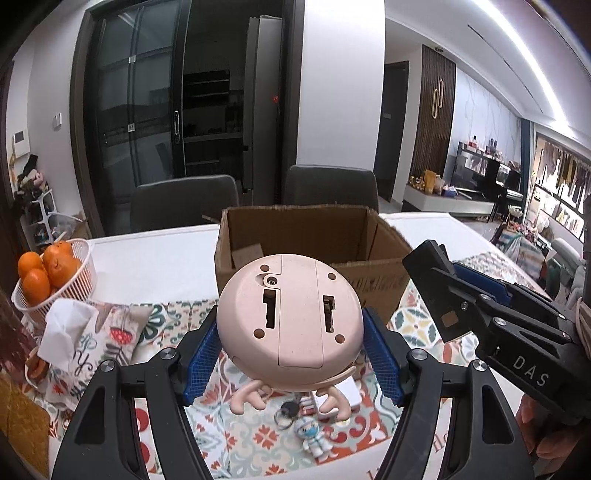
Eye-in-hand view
From the look of it, the surface at (435, 236) is 61.3 cm from the camera.
From the look of it, the surface at (369, 253) is 36.0 cm from the camera.
From the look of it, the surface at (394, 344) is 8.0 cm from the camera.
